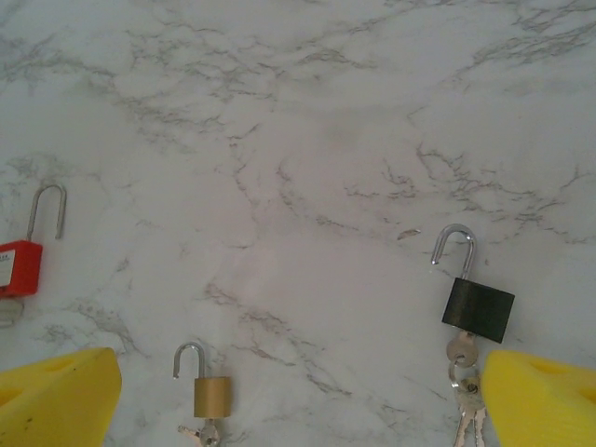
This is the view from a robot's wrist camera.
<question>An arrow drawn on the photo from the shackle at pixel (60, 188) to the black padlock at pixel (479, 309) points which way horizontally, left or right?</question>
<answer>right</answer>
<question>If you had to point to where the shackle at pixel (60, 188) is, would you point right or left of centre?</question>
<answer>left</answer>
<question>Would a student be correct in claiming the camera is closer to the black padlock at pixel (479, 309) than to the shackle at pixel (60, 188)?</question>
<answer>yes</answer>
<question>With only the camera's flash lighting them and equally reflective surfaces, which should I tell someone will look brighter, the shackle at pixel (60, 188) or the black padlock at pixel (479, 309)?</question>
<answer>the black padlock</answer>
